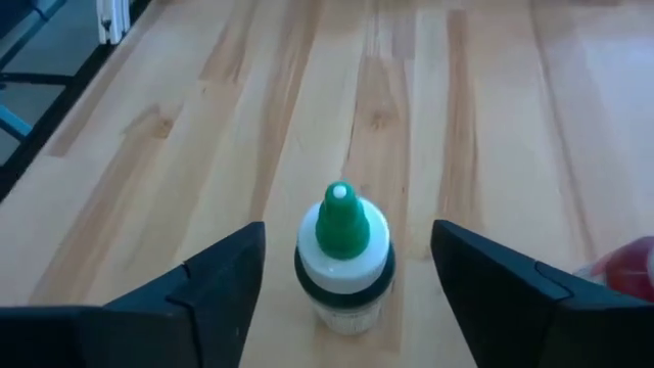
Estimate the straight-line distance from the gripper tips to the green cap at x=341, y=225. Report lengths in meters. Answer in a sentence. The straight-line distance between the gripper tips and the green cap at x=341, y=225 is 0.029 m.
